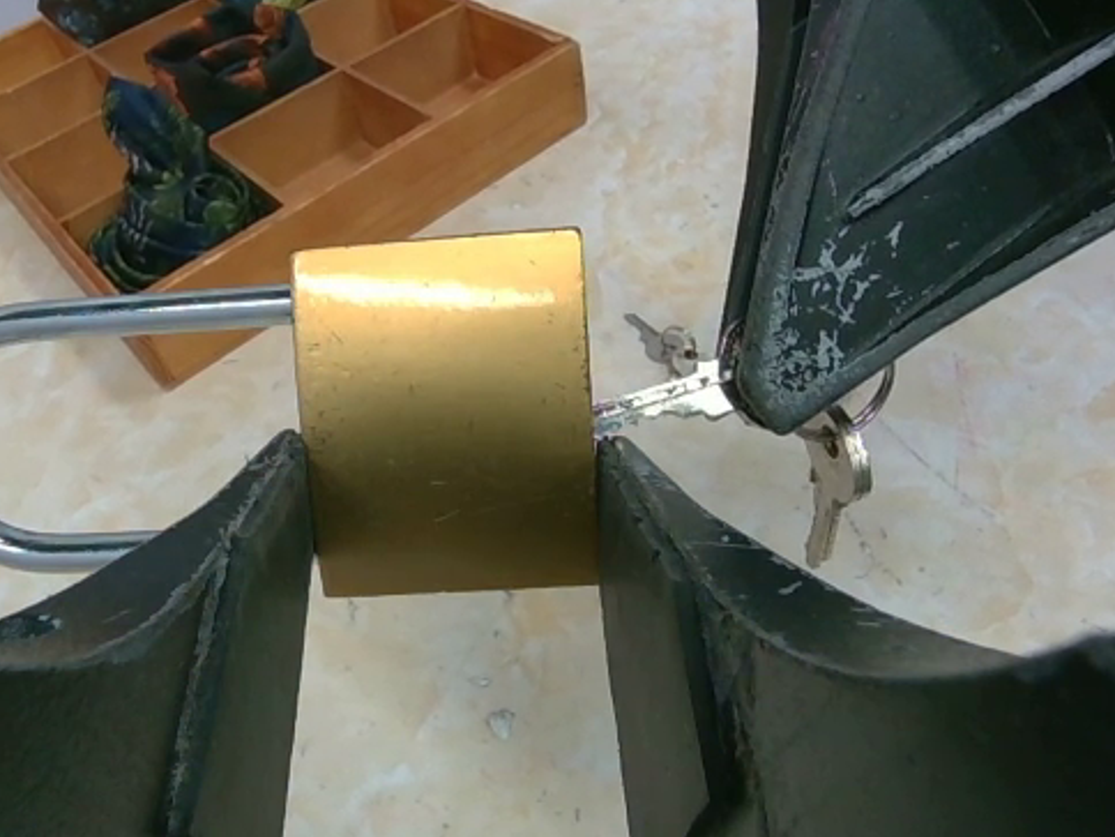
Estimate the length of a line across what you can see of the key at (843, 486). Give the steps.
Real size ≈ 1.1 cm
Edge pixels: (813, 488), (871, 485)
Apparent size = √((871 − 813)² + (488 − 485)²) = 58 px
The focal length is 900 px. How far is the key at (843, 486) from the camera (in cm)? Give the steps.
Distance = focal length × real size / apparent size = 900 × 1.1 / 58 = 17.1 cm
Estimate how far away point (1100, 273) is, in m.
0.349
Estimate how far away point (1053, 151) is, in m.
0.143
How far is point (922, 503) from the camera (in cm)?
29.5
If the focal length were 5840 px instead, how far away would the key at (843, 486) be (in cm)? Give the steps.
Distance = focal length × real size / apparent size = 5840 × 1.1 / 58 = 110.8 cm
